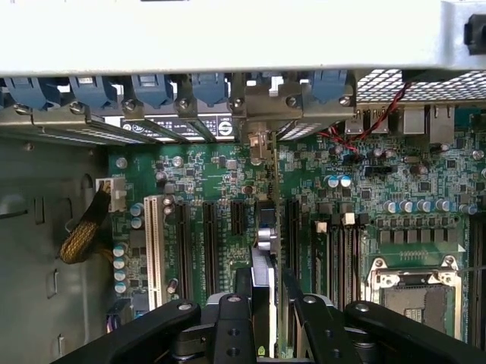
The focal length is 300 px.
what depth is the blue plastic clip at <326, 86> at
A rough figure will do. Roughly 101 millimeters.
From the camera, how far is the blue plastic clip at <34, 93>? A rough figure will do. Roughly 99 millimeters.
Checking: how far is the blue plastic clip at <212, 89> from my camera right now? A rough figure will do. Roughly 101 millimeters.
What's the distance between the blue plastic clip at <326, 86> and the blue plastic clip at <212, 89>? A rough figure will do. Roughly 39 millimeters.
